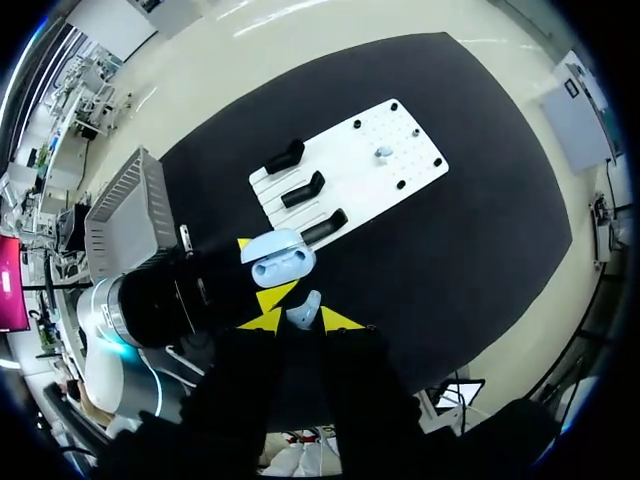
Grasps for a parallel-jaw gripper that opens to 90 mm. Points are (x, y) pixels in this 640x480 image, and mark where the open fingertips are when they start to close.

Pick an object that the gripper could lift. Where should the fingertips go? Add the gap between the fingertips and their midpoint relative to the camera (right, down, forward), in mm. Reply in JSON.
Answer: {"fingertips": [[299, 183], [313, 206]], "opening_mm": 41, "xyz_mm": [-3, -57, 307]}

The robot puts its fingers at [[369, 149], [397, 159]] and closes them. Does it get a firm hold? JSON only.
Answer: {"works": true}

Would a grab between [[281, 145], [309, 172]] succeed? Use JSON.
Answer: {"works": true}

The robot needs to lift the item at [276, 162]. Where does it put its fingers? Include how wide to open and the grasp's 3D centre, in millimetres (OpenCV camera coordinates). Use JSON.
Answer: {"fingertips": [[279, 149], [298, 178]], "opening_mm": 63, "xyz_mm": [-31, -110, 316]}

